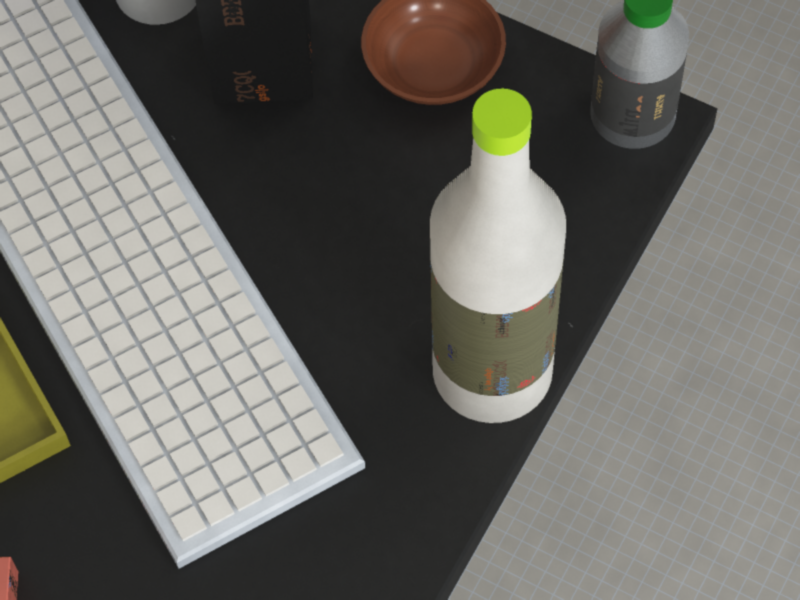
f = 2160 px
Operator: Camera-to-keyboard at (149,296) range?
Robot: about 4.5ft
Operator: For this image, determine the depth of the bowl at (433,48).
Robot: about 4.8ft
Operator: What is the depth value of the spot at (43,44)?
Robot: about 4.8ft
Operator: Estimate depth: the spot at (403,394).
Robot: about 4.5ft
